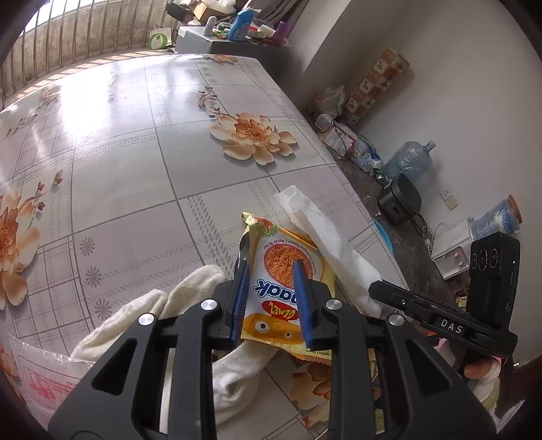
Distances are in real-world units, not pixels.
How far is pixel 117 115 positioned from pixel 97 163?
0.075 meters

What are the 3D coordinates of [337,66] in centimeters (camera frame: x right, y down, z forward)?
(43.7, -99.5, 108.3)

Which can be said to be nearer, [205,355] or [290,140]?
[205,355]

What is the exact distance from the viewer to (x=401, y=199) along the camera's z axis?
95.5 cm

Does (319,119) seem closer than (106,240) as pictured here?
No

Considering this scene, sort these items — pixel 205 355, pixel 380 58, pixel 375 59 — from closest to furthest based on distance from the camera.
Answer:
1. pixel 205 355
2. pixel 380 58
3. pixel 375 59

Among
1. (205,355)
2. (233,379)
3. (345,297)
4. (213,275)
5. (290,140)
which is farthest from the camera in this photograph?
(290,140)

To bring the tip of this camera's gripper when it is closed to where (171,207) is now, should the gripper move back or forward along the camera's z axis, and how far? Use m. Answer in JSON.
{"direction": "forward", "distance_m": 0.020}

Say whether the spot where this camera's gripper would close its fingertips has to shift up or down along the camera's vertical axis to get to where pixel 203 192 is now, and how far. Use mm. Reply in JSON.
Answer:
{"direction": "up", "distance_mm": 54}

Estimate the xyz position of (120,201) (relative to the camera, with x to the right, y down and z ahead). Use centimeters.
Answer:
(-12.0, -1.1, 13.2)

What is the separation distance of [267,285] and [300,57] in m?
1.344

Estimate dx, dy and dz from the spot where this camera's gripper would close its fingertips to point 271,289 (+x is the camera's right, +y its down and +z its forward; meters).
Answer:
(-0.001, 0.015, 0.003)

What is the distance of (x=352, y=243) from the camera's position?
208mm

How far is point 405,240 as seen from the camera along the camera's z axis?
108.6cm

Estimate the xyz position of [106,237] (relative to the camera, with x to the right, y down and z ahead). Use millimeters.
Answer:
(-121, 16, 115)

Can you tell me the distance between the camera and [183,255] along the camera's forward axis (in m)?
0.136

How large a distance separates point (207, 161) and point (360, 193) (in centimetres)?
107.5

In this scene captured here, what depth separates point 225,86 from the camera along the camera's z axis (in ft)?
0.900

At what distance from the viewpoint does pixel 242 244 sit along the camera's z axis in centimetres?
14.1

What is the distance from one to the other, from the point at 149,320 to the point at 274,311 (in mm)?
82

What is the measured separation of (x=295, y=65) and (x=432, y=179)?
1244 mm

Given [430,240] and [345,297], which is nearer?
[345,297]

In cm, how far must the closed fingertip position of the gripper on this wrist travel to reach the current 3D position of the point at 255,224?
3.5

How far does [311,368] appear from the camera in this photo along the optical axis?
0.406 feet

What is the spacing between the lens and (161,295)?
11.0 centimetres

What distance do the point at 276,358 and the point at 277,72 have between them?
135.9 cm

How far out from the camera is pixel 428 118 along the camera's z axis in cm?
104.2
